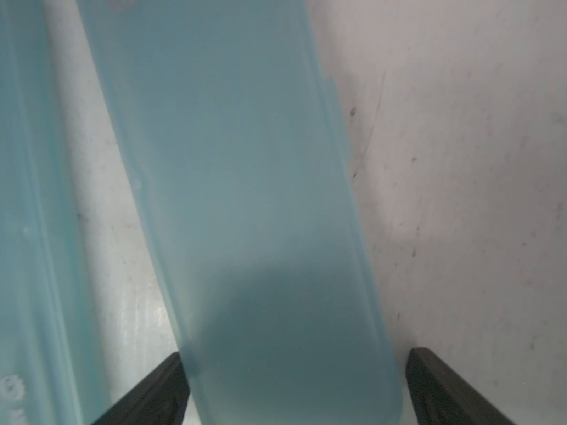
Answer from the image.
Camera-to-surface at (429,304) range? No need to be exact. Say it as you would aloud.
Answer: ten centimetres
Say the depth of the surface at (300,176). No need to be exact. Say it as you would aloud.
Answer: nine centimetres
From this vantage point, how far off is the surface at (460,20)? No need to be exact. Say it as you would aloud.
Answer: nine centimetres
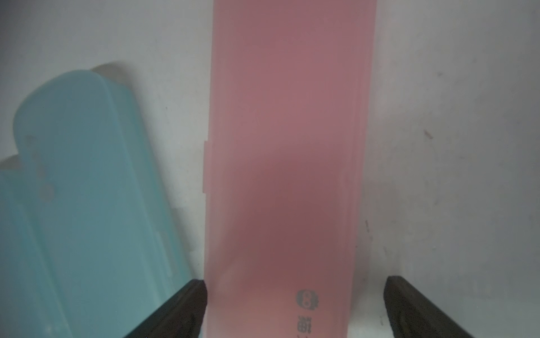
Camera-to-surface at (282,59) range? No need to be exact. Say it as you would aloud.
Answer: ten centimetres
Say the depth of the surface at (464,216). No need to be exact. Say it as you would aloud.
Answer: nine centimetres
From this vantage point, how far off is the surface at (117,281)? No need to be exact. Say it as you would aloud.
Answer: eleven centimetres
